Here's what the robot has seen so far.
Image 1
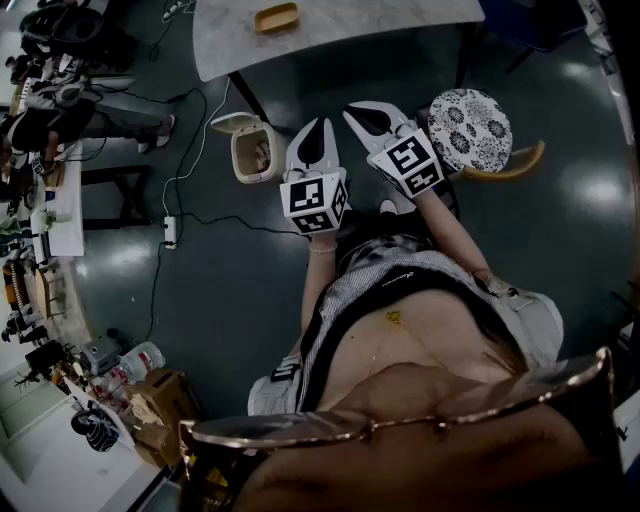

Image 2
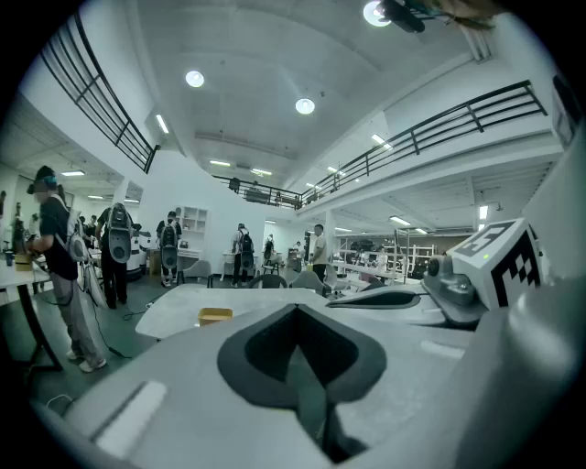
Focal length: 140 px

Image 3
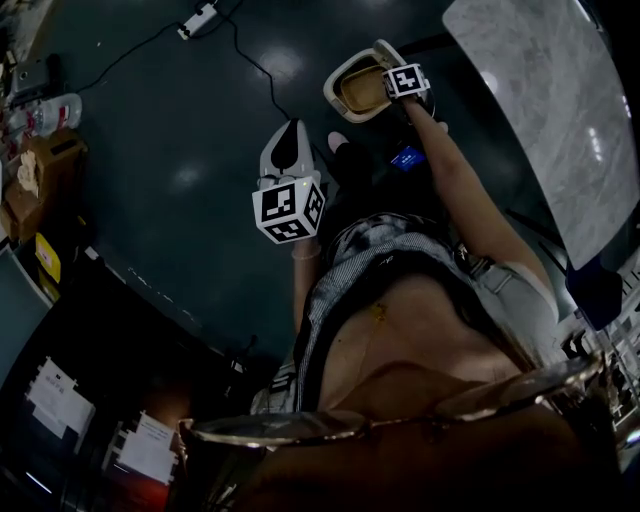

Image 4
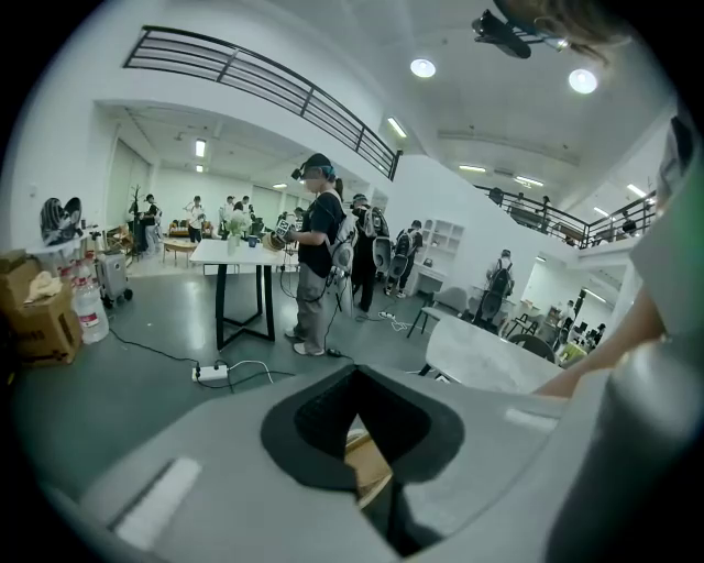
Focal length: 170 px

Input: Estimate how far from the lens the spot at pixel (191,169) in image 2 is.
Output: ~3.24 m
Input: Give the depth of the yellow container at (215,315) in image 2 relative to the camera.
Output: ~0.60 m
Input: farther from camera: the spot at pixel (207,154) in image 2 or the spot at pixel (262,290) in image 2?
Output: the spot at pixel (207,154) in image 2
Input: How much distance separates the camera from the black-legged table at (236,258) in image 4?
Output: ~0.88 m
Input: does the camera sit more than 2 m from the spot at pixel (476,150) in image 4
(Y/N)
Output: Y
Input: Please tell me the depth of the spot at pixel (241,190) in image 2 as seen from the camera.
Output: ~5.36 m
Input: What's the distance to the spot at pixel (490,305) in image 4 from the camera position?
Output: ~2.55 m
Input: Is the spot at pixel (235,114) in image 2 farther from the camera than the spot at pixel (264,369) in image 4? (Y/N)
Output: Y
